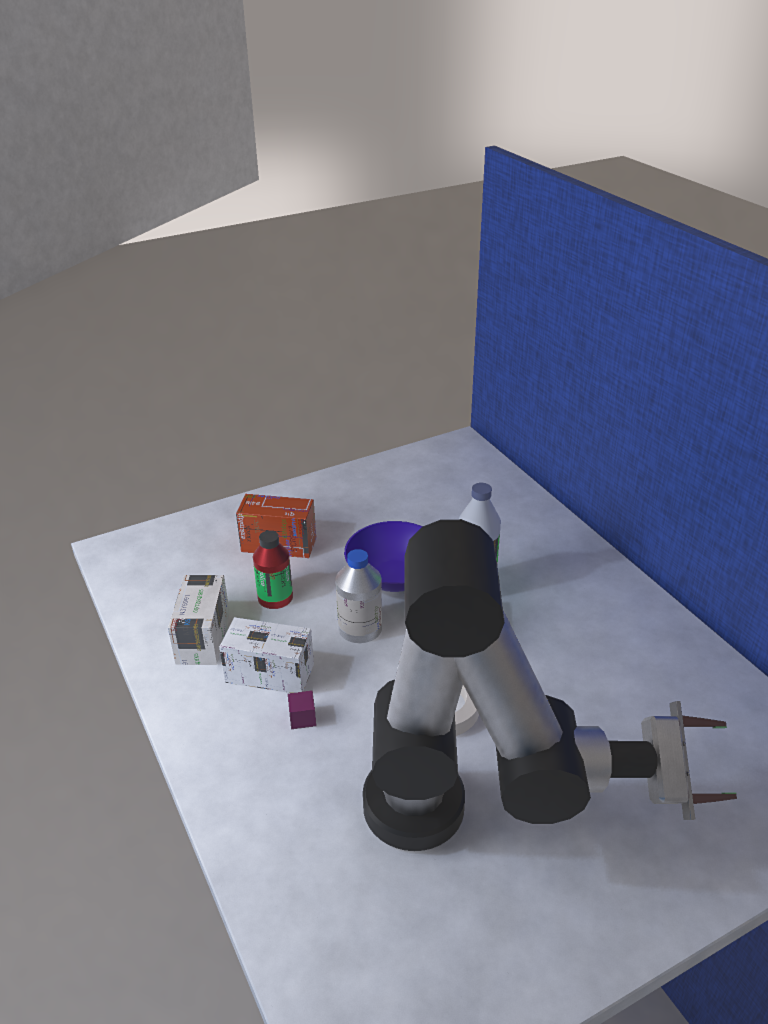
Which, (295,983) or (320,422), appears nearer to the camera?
(295,983)

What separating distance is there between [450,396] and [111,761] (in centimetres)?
216.3

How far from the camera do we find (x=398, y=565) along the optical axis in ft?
5.027

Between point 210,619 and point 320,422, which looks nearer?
point 210,619

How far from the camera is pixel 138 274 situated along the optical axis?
199.53 inches

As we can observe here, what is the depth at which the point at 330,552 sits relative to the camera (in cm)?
156.9

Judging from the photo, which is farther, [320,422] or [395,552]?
[320,422]

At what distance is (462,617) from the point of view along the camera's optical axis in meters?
0.886

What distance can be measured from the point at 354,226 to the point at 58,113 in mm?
1790

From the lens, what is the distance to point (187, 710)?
1.285 m

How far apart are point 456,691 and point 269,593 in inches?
20.53

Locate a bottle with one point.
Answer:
[359, 599]

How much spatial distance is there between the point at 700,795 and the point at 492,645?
34.6cm

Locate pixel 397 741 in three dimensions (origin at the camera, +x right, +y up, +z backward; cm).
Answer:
(1.5, -25.5, -101.1)

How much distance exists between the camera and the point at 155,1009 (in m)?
1.861

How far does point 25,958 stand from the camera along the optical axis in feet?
6.396

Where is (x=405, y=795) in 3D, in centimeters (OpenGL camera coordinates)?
(2.5, -32.8, -105.2)

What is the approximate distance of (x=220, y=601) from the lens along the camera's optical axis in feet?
4.523
